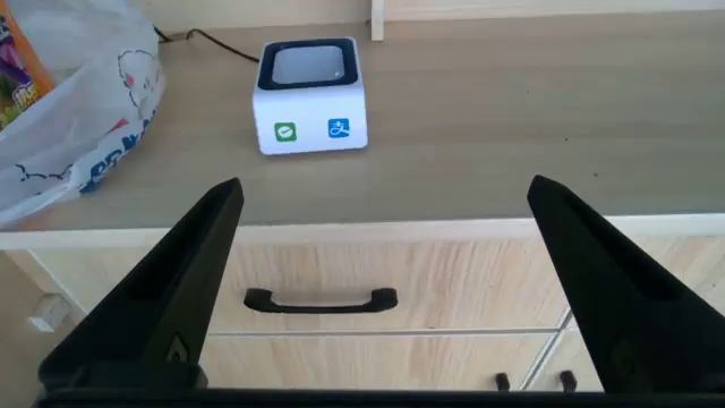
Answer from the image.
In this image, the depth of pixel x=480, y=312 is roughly 35.0 cm.
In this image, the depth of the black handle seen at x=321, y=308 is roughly 30.6 cm.
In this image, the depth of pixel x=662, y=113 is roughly 37.6 cm.
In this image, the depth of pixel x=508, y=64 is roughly 46.4 cm.
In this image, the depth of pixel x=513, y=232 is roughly 27.3 cm.
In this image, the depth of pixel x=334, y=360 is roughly 40.5 cm.
